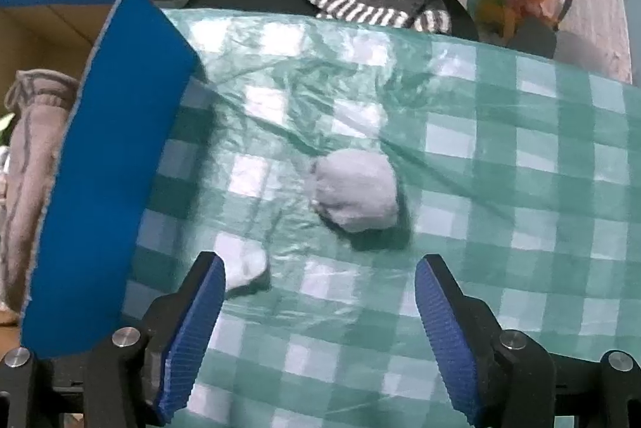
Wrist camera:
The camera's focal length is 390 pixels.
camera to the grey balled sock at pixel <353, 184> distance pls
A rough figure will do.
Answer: Around 23 centimeters.
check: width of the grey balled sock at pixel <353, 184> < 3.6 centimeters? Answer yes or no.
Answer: No.
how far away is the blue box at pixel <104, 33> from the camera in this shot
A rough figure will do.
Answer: Around 20 centimeters.
